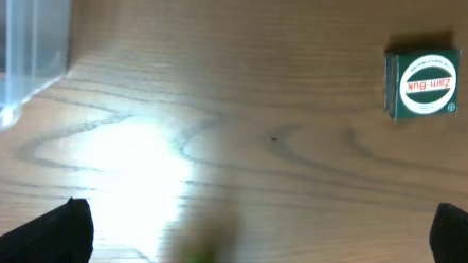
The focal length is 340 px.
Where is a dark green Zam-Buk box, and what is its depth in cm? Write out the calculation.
Position in the image: (423, 71)
Endpoints: (386, 85), (457, 82)
Size in pixels = sqrt((457 - 386)^2 + (85 - 82)^2) = 71 px
Real size: about 6.4 cm
Depth = focal length * real size / size in pixels = 340 * 6.4 / 71 = 30.6 cm
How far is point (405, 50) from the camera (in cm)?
33.6
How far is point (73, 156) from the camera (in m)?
0.325
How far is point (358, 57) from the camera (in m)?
0.332
